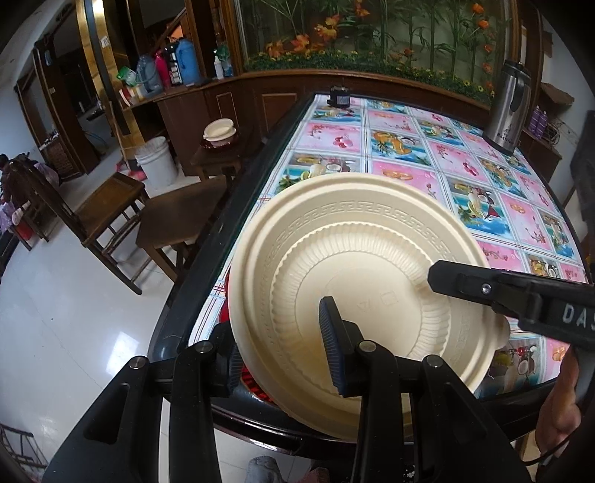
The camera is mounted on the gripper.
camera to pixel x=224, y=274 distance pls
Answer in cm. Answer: 25.1cm, roughly.
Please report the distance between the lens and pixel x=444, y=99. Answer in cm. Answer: Depth: 91.2cm.
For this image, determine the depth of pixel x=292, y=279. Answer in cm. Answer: Around 13.4cm.
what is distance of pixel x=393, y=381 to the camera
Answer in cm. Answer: Roughly 5.8cm.
